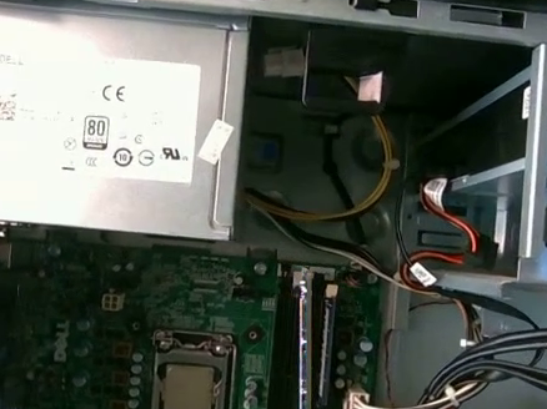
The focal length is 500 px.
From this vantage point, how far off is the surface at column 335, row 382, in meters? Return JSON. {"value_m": 0.302}
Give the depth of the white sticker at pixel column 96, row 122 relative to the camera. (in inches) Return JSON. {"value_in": 7.1}
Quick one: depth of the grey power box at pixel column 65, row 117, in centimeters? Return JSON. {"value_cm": 18.0}
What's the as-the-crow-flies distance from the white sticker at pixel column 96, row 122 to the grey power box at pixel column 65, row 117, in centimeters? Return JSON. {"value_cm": 1.1}
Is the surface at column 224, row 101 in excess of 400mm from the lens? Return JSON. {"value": false}
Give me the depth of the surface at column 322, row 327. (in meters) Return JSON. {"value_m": 0.300}
